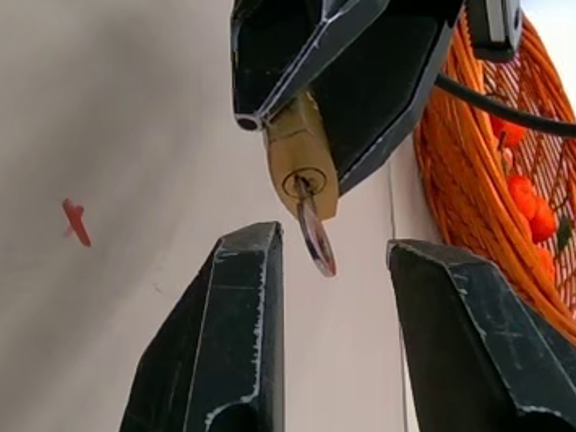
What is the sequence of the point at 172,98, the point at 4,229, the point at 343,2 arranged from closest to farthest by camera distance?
the point at 343,2 < the point at 4,229 < the point at 172,98

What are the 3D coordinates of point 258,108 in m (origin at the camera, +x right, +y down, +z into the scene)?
(-0.005, -0.018, 0.107)

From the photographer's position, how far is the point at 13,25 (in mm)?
208

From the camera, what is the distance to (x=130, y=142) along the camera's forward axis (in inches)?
9.32

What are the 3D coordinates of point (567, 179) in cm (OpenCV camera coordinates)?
(25.9, -3.4, 58.2)

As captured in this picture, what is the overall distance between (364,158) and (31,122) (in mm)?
124

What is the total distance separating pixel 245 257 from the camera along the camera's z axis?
0.09 meters

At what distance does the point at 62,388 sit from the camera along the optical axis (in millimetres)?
187

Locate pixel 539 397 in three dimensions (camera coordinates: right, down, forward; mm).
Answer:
(26, 19, 65)

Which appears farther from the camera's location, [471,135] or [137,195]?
[471,135]

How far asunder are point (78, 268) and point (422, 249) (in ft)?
0.45

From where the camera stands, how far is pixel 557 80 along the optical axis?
56.9 cm

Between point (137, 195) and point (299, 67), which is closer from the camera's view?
point (299, 67)

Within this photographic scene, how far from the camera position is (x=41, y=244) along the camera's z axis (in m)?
0.19

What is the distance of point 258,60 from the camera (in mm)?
109

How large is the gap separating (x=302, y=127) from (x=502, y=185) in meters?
0.29

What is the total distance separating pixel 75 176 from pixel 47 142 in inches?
0.55

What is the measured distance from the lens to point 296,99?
11.1 cm

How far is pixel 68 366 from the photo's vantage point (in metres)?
0.19

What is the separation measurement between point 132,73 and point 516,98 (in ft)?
1.41

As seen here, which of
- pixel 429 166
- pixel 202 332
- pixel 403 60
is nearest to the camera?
pixel 202 332

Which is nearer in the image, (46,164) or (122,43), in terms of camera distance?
(46,164)

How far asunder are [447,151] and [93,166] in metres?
0.26
